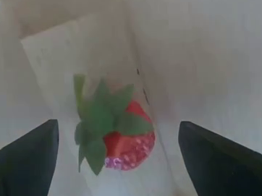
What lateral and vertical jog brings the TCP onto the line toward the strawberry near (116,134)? left by 0.3 cm, up by 1.0 cm
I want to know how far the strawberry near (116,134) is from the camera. approx. 9.2 cm
